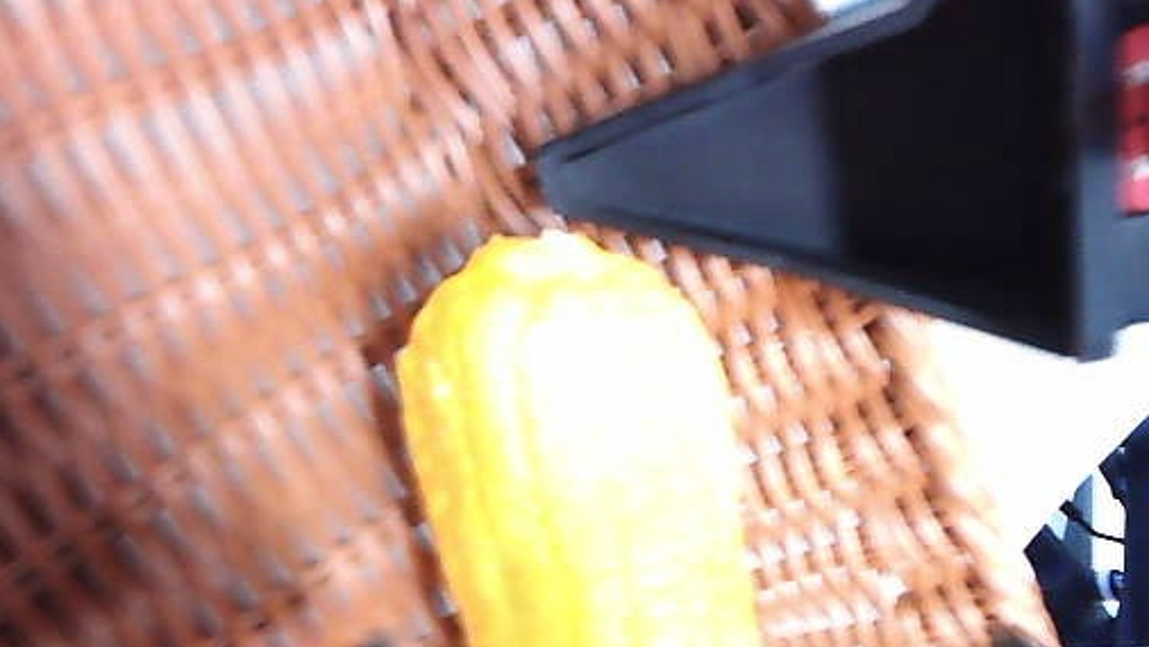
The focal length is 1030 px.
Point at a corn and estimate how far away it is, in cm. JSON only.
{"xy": [568, 402], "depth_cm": 16.6}
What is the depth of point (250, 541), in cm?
18.8
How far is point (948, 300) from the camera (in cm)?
16.3
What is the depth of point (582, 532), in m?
0.170
